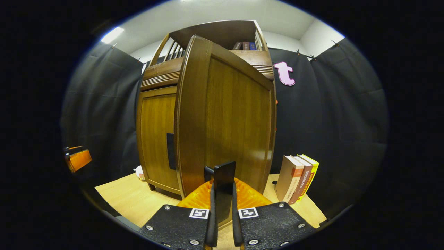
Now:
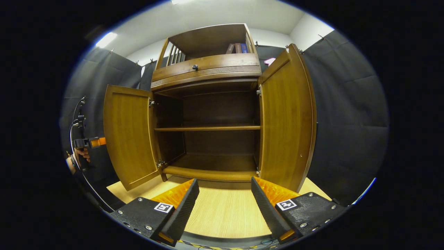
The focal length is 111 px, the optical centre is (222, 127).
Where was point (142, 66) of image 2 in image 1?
[143, 63]
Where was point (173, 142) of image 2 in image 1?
hidden
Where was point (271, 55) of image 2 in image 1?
[281, 59]
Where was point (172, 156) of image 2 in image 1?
hidden
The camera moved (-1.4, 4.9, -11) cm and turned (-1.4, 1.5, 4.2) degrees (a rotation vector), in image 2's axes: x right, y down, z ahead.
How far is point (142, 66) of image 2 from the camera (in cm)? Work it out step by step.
In image 1: (143, 63)
Lens distortion: too large to triangulate
Depth ~ 99.1 cm
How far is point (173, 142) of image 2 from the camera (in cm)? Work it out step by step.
In image 1: hidden, so can't triangulate
Depth ~ 77.7 cm
